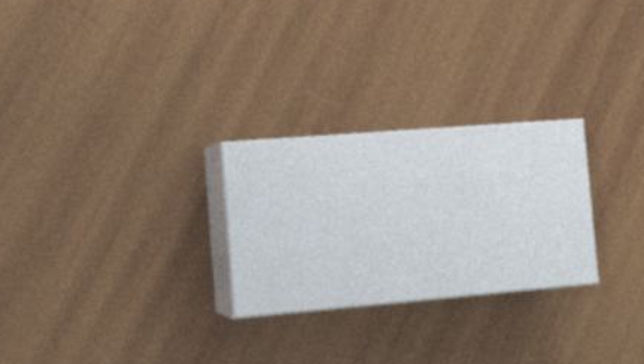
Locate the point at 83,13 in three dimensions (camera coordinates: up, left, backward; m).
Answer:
(0.033, 0.046, -0.224)

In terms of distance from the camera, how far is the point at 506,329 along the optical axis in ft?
0.804

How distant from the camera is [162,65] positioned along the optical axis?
0.228 m

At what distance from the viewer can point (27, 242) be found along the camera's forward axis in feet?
0.720

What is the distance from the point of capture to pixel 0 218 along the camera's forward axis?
0.218 meters

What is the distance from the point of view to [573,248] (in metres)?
0.230

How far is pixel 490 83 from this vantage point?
246 millimetres

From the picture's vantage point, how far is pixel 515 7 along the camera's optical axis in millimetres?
248

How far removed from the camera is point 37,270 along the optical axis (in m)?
0.220

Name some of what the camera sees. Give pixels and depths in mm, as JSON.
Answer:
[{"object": "block", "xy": [398, 216], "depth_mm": 221}]
